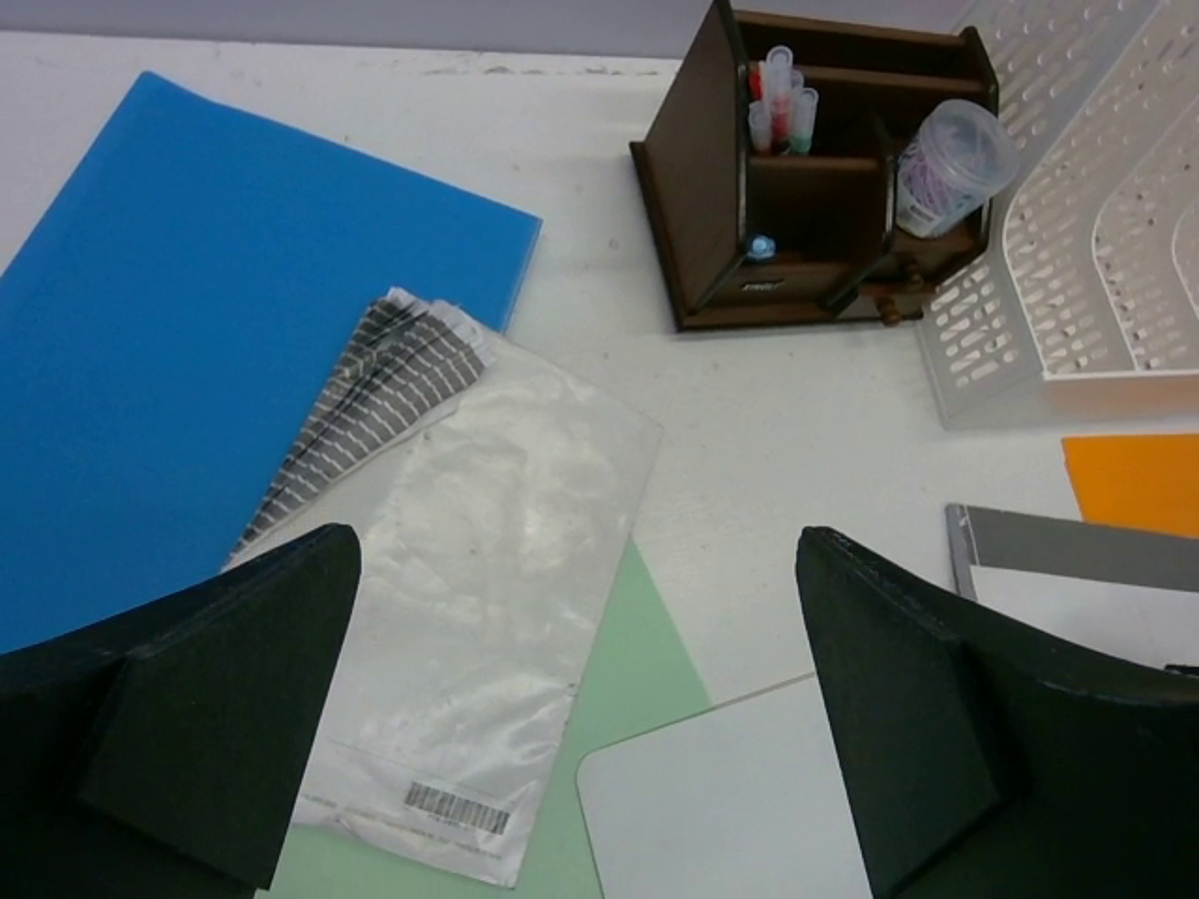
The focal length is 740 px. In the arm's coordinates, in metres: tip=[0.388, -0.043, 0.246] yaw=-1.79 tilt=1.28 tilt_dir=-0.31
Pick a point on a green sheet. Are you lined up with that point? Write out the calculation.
Green sheet: pixel (643, 684)
Where the gripper would land, going straight down: (456, 662)
Gap right in the picture ~ 0.102 m
Gap up in the picture ~ -0.007 m
Picture right, in the arm's axes = (cos(yaw), sin(yaw)) = (cos(-1.79), sin(-1.79)) = (-0.217, -0.976)
Picture up, in the arm's axes = (-sin(yaw), cos(yaw)) = (0.976, -0.217)
Move = gap right * picture right + gap up * picture up = 0.102 * (-0.217, -0.976) + (-0.007) * (0.976, -0.217) = (-0.029, -0.098) m
Target = tip + move = (0.388, -0.043) + (-0.029, -0.098) = (0.359, -0.141) m
Length of the move = sqrt((-0.029)**2 + (-0.098)**2) = 0.102 m
Lined up (within 0.02 m)? 0.102 >= 0.02, so no
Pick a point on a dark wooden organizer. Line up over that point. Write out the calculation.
Dark wooden organizer: pixel (847, 266)
Where the gripper would land, going straight down: (456, 662)
Gap right in the picture ~ 0.222 m
Gap up in the picture ~ 0.242 m
Picture right, in the arm's axes = (cos(yaw), sin(yaw)) = (cos(-1.79), sin(-1.79)) = (-0.217, -0.976)
Picture up, in the arm's axes = (-sin(yaw), cos(yaw)) = (0.976, -0.217)
Move = gap right * picture right + gap up * picture up = 0.222 * (-0.217, -0.976) + 0.242 * (0.976, -0.217) = (0.188, -0.269) m
Target = tip + move = (0.388, -0.043) + (0.188, -0.269) = (0.576, -0.312) m
Length of the move = sqrt(0.188**2 + (-0.269)**2) = 0.328 m
Lined up before moving (within 0.02 m)? 0.328 >= 0.02, so no
